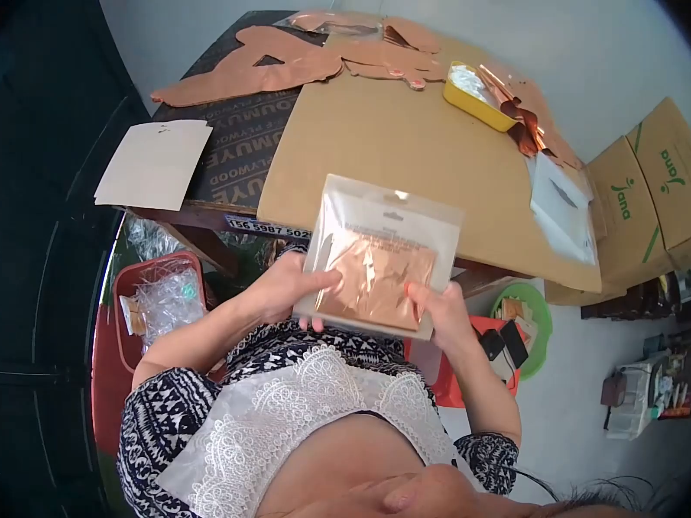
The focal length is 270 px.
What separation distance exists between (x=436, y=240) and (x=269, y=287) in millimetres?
224

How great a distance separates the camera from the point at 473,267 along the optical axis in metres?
0.73

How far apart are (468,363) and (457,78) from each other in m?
0.55

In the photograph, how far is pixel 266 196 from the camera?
14.24 inches

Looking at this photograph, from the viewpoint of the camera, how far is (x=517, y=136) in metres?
0.48

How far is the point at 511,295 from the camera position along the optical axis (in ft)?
4.04

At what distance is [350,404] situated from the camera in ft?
0.76

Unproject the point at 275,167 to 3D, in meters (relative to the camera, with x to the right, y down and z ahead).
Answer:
(-0.105, -0.138, 0.374)

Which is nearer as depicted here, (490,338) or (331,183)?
(331,183)

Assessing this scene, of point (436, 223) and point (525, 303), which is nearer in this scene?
point (436, 223)

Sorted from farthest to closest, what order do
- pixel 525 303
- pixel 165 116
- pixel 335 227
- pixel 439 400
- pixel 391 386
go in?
pixel 525 303 → pixel 439 400 → pixel 165 116 → pixel 335 227 → pixel 391 386

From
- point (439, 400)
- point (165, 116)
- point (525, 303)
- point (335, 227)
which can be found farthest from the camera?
point (525, 303)

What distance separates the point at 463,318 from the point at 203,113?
573 mm

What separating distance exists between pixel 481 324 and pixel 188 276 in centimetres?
97.5

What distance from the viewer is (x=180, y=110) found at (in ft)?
1.34

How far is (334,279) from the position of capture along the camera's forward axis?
0.32 meters

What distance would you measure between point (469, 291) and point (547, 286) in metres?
1.15

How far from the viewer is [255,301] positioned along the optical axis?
0.29 meters

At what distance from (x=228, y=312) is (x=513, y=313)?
136.8 centimetres

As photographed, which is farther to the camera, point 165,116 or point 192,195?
point 165,116

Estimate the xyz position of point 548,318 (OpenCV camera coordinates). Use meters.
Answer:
(1.132, 0.331, 1.135)

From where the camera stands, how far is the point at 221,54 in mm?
472

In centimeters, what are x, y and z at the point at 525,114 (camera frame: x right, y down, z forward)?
(41.9, -33.3, 44.2)
